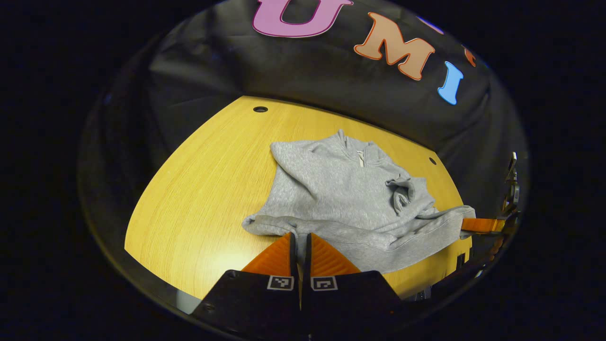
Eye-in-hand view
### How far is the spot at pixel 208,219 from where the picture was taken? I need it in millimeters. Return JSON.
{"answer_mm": 207}

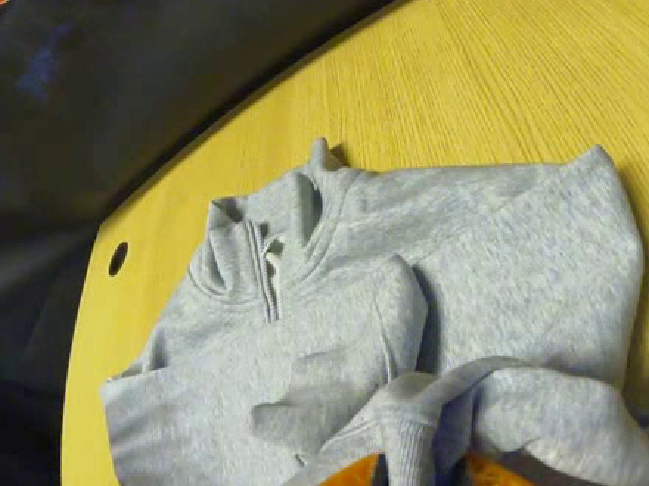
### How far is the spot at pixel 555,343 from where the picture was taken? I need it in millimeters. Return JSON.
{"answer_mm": 178}

